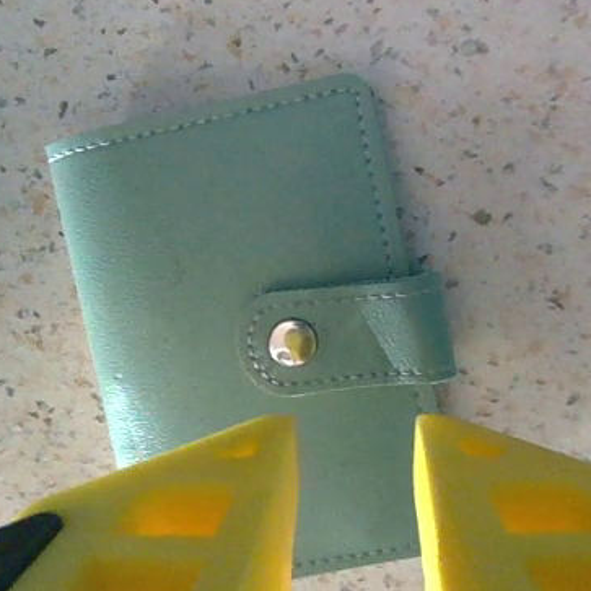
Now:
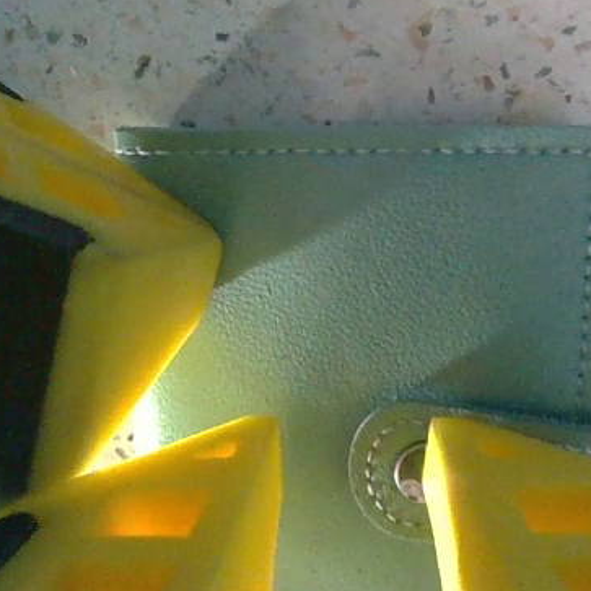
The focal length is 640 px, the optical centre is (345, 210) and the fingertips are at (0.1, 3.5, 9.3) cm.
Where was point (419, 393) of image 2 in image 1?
[275, 284]
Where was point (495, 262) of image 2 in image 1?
[302, 181]
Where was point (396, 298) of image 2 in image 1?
[243, 221]
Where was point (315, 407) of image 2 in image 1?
[207, 312]
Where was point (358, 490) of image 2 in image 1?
[247, 366]
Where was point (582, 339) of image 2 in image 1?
[379, 218]
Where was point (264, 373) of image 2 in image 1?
[165, 294]
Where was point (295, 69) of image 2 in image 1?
[161, 88]
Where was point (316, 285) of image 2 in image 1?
[190, 223]
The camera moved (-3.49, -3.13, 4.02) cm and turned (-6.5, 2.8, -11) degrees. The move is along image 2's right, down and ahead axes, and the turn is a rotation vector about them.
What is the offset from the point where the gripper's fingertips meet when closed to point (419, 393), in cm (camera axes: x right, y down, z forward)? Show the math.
Same point in image 1: (275, 284)
Lens distortion: small
Without the rotation = (275, 284) rotated by (6.5, -2.8, 11) degrees = (238, 194)
Shift in y = 194 - 393 = -199 px
Pixels from centre = 194 - 210 = -16 px
Depth = (focal length · move down - pixels from centre · move ahead) / shift = (640 · (-3.13) - (-16) · 4.02) / (-199) = (-2003.2 - (-64.32)) / (-199) = -1938.88 / (-199) = 9.7 cm
Right of the camera = (x - centre x) · depth / focal length = (419 - 345) · 9.7 / 640 = 1.1 cm
Down from the camera = (y - centre y) · depth / focal length = (393 - 210) · 9.7 / 640 = 2.8 cm
From the fingertips = (right, down, depth) - fingertips = (1.1, 2.8, 9.7) - (0.1, 3.5, 9.3) = (1.0, -0.7, 0.4) cm
Would closing now pinch that exact spot? maybe
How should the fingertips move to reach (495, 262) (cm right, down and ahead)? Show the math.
Same point in image 1: (302, 181)
Lens distortion: small
Without the rotation = (302, 181) rotated by (6.5, -2.8, 11) degrees = (283, 97)
Shift in x = 283 - 495 = -212 px
Pixels from centre = 283 - 345 = -62 px
Depth = (focal length · move right - pixels from centre · move ahead) / shift = (640 · (-3.49) - (-62) · 4.02) / (-212) = (-2233.6 - (-249.24)) / (-212) = -1984.36 / (-212) = 9.4 cm
Right of the camera = (x - centre x) · depth / focal length = (495 - 345) · 9.4 / 640 = 2.2 cm
Down from the camera = (y - centre y) · depth / focal length = (262 - 210) · 9.4 / 640 = 0.8 cm
From the fingertips = (right, down, depth) - fingertips = (2.2, 0.8, 9.4) - (0.1, 3.5, 9.3) = (2.1, -2.7, 0.1) cm
Would closing now pinch that exact spot? no
